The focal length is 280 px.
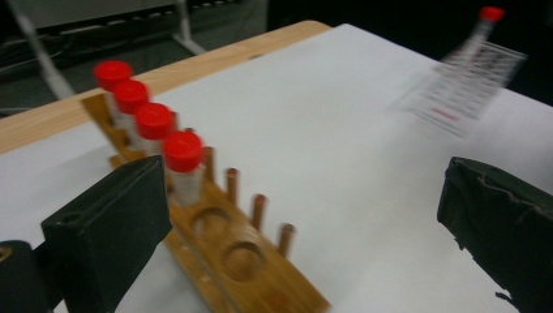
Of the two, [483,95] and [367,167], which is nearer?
[367,167]

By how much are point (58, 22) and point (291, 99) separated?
1.517 m

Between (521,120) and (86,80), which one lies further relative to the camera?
(86,80)

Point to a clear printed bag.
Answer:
(462, 78)

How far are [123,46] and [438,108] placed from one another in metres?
1.850

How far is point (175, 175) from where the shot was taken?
0.150 metres

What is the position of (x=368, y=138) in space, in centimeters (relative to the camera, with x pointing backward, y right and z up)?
(-36.6, 11.9, 2.4)

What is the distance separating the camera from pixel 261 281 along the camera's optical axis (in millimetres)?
145

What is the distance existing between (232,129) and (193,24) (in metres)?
2.003

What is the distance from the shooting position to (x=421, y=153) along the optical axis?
357 mm

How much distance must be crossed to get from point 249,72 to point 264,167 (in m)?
0.204

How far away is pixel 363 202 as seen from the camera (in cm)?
29.4

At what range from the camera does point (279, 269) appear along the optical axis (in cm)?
15.0

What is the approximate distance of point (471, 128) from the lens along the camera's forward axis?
397mm

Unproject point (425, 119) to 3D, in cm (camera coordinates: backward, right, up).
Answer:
(-40.9, 21.7, 5.5)

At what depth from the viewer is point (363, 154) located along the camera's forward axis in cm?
34.5

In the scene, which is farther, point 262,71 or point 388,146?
point 262,71

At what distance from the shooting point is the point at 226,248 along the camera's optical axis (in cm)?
15.5
